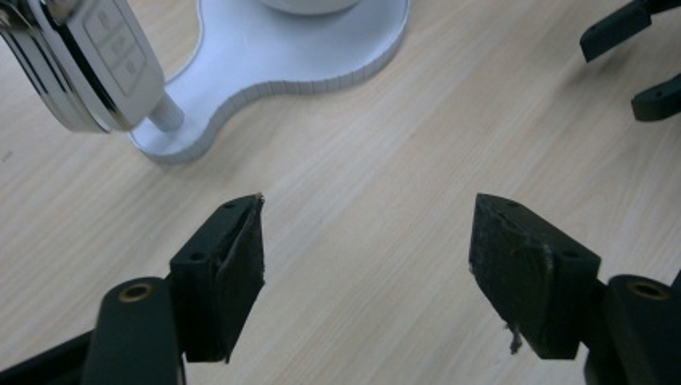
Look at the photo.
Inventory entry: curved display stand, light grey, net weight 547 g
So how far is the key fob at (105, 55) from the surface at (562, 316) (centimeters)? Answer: 20.0 cm
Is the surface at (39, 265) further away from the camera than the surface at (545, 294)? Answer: yep
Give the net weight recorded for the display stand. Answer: The recorded net weight is 547 g.
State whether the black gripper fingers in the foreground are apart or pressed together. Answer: Apart, with nothing between them.
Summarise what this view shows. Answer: Two black gripper fingers reach in from the lower left and lower right over a pale wood-grain surface. At the top is a light grey curved stand with a ribbed edge, with a white and silver key fob at its left end. Parts of another black object show at the upper right.
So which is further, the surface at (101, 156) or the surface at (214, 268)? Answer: the surface at (101, 156)
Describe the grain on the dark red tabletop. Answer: The tabletop is pale beige, not dark red.
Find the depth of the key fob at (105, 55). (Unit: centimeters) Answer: 16.1 cm
